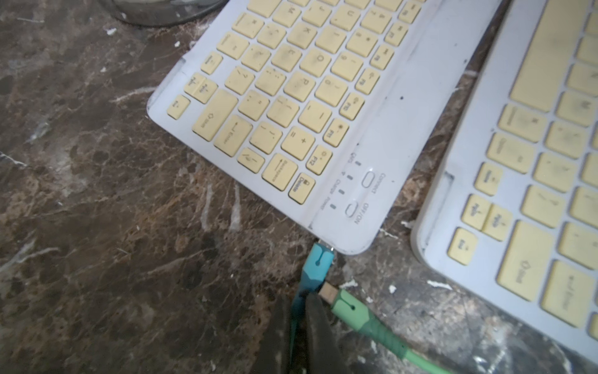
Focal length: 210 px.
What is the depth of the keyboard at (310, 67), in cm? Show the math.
Physical size ~ 14.8 cm
Endpoints: (216, 17), (430, 132)
Apparent size = sqrt((430 - 216)**2 + (132 - 17)**2) = 243 px
Depth = focal length * physical size / apparent size = 210 * 14.8 / 243 = 12.8 cm
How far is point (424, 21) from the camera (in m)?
0.12
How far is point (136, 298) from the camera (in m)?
0.11
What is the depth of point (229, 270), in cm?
10.6
